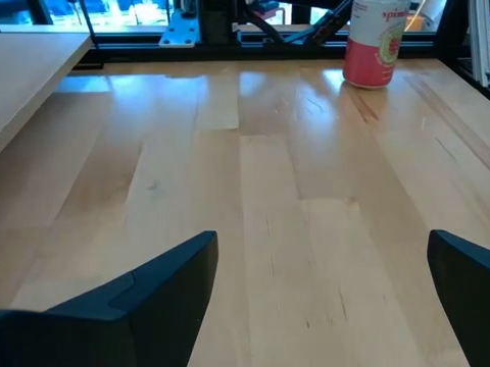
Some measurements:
Question: how far should the hand go to the side and up or down to be in front of the pink-and-white can
Report lengths in millimeters. No need to be exact. Digits only. Use signs: + is right and up.
Answer: 93, 79

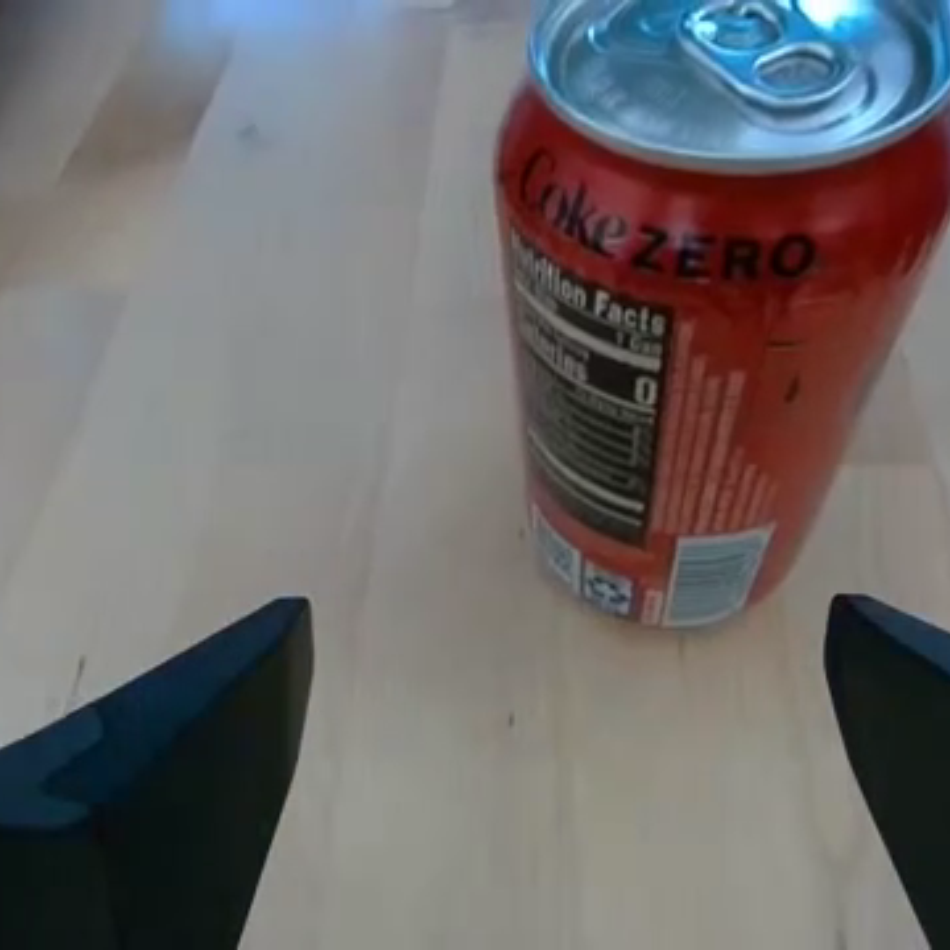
Question: how far should the hand go to the side and up or down to be in front of the can
Report lengths in millimeters. No need to be exact. Digits only. Count right and up as positive.
Answer: 23, 41

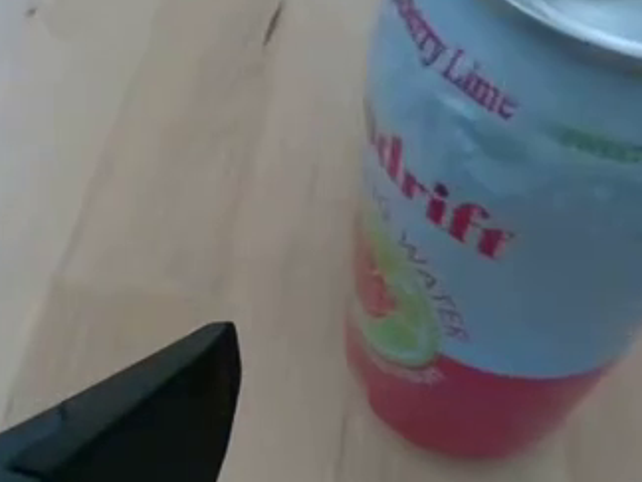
Question: how far should the hand go to the side and up or down to be in front of the can seen at x=571, y=169
Report lengths in millimeters. No need to be exact. Digits only. Use signs: + is right and up.
Answer: 11, 35

